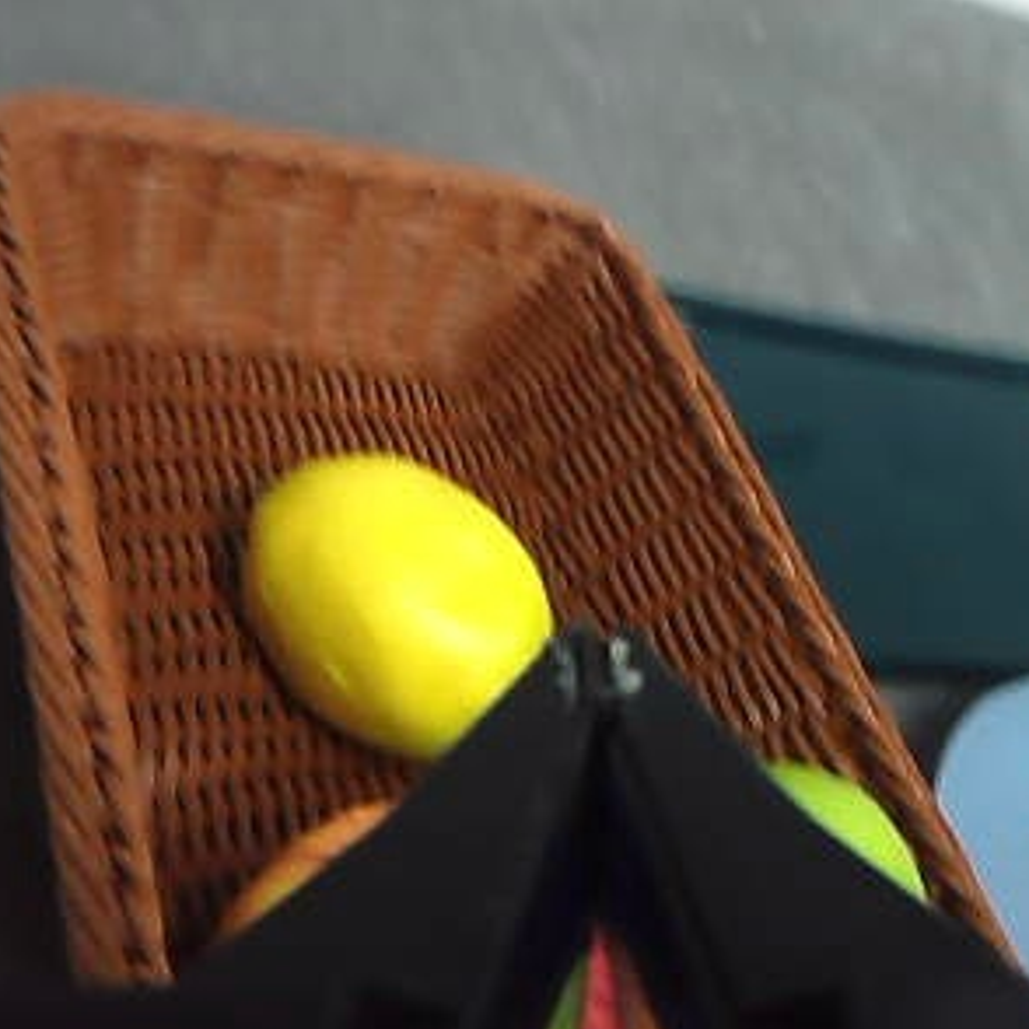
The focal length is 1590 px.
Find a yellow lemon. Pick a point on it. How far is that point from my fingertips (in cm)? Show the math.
Where the fingertips would meet: at (609, 741), depth: about 12.3 cm
Yellow lemon: at (390, 600), depth: about 33.0 cm
Forward = object depth - fingertip depth = 33.0 - 12.3 = 20.7 cm
Right of the fingertips: about -4.4 cm
Down from the fingertips: about 2.1 cm
Distance = sqrt(forward^2 + right^2 + down^2) = sqrt(20.7^2 + (-4.4)^2 + 2.1^2) = 21.3 cm
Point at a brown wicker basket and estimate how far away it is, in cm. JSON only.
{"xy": [169, 306], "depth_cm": 41.7}
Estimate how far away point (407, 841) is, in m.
0.094
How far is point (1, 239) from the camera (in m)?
0.342
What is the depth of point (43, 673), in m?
0.274
